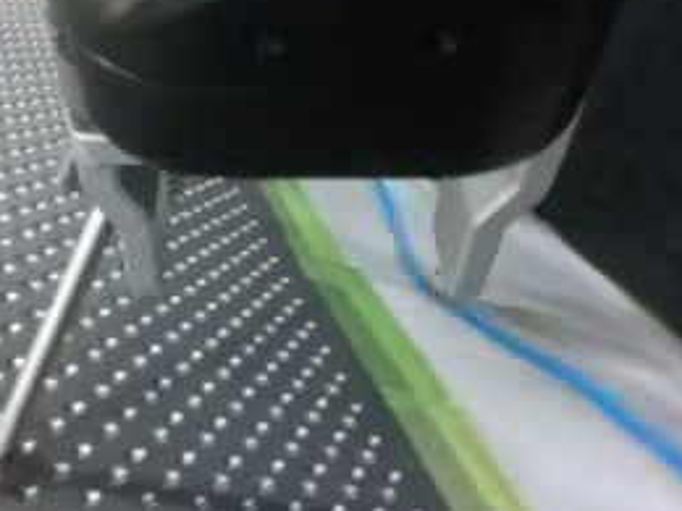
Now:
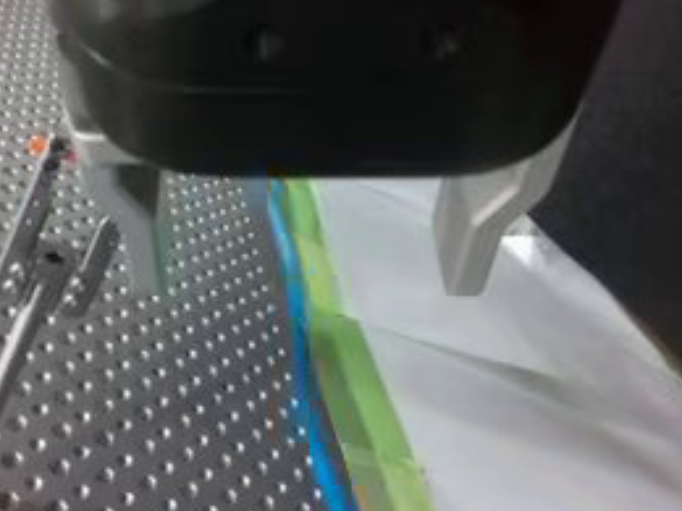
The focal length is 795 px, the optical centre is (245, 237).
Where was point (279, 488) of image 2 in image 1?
[336, 437]
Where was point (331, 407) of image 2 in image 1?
[362, 353]
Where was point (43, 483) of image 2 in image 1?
[91, 448]
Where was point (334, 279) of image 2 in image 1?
[326, 230]
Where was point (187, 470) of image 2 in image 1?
[240, 425]
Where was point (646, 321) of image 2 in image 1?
[607, 264]
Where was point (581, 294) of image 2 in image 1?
[541, 244]
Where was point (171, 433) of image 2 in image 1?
[215, 387]
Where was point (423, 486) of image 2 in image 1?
[471, 426]
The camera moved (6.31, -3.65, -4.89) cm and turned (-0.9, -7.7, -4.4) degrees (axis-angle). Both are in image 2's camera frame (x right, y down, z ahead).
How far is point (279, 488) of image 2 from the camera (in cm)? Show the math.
In image 1: (336, 437)
Lens distortion: small
With the camera's turn undone = (336, 437) rotated by (0.9, 7.7, 4.4) degrees = (430, 439)
Parallax in x = 430 − 279 = 151 px
Pixels from centre = 430 − 245 = 185 px
Depth = (focal length × move right − pixels from centre × move ahead) / parallax = (795 × 6.31 − 185 × (-4.89)) / 151 = (5016.45 − (-904.65)) / 151 = 5921.1 / 151 = 39.2 cm
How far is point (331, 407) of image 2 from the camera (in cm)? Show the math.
In image 1: (362, 353)
Lens distortion: small
With the camera's turn undone = (362, 353) rotated by (0.9, 7.7, 4.4) degrees = (464, 356)
Parallax in x = 464 − 331 = 133 px
Pixels from centre = 464 − 245 = 219 px
Depth = (focal length × move right − pixels from centre × move ahead) / parallax = (795 × 6.31 − 219 × (-4.89)) / 133 = (5016.45 − (-1070.91)) / 133 = 6087.36 / 133 = 45.8 cm
